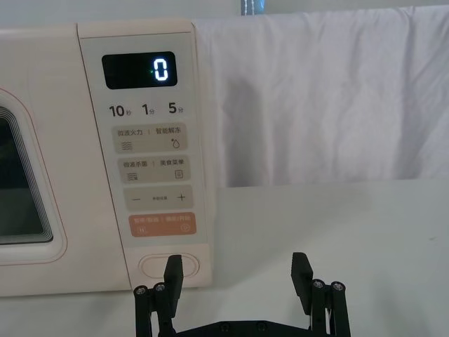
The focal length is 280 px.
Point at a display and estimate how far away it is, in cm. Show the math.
Pixel: (141, 69)
Opposite edges: (104, 72), (175, 68)
Size in pixels = √((175 - 104)² + (72 - 68)²) = 71 px
Actual size ≈ 5.2 cm
Distance from the camera = focal length × actual size / size in pixels = 280 × 5.2 / 71 = 20.5 cm
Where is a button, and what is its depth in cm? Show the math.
Pixel: (177, 196)
Opposite edges: (126, 200), (192, 196)
Size in pixels = √((192 - 126)² + (200 - 196)²) = 66 px
Actual size ≈ 5.7 cm
Distance from the camera = focal length × actual size / size in pixels = 280 × 5.7 / 66 = 24.2 cm
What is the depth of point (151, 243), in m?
0.254
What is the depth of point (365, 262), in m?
0.317
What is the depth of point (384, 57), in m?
0.517
